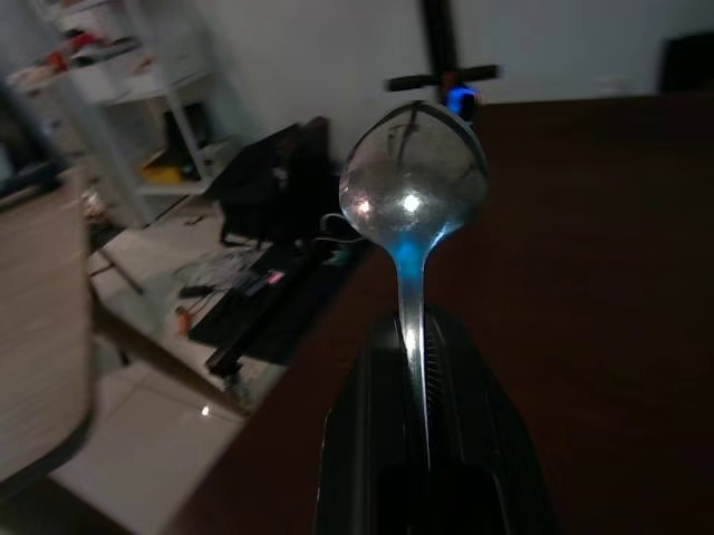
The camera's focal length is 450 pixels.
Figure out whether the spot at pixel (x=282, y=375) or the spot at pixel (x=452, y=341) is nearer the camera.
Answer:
The spot at pixel (x=452, y=341)
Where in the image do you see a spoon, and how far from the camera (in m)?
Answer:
(x=415, y=196), 0.11 m
